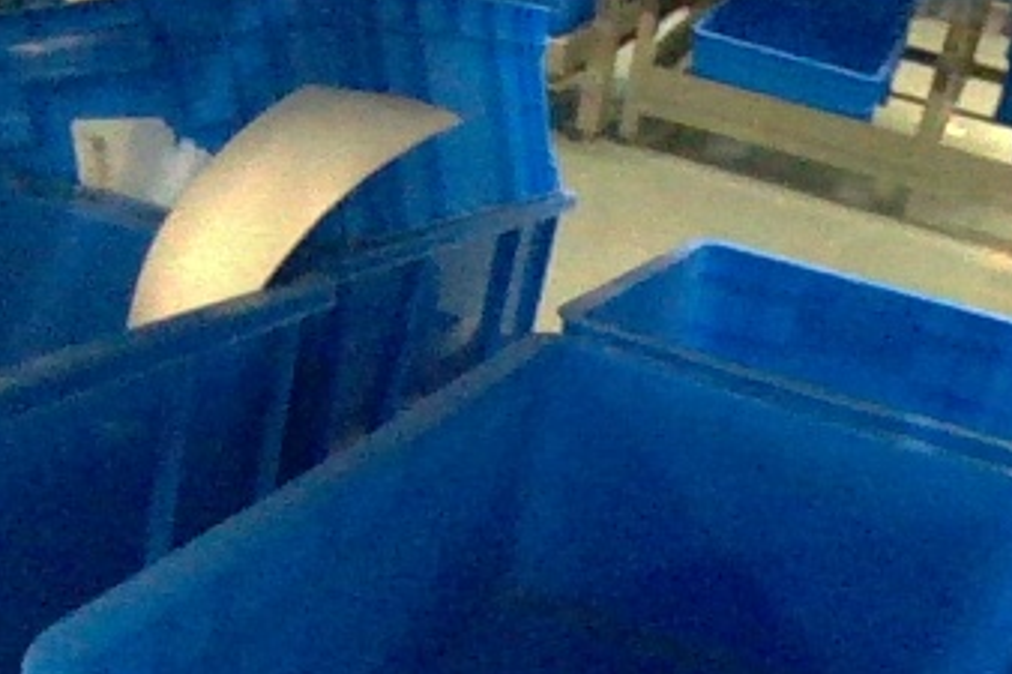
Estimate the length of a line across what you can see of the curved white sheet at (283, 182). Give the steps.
Actual size ≈ 19.1 cm
Endpoints: (130, 315), (388, 93)
Size in pixels = √((388 - 130)² + (315 - 93)²) = 340 px
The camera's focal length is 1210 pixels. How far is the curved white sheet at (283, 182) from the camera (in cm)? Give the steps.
Distance from the camera = focal length · actual size / size in pixels = 1210 · 19.1 / 340 = 68.0 cm
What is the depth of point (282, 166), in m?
0.646
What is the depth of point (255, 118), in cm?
67.9
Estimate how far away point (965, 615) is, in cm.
64.6
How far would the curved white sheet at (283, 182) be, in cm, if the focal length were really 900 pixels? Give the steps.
Distance from the camera = focal length · actual size / size in pixels = 900 · 19.1 / 340 = 50.6 cm
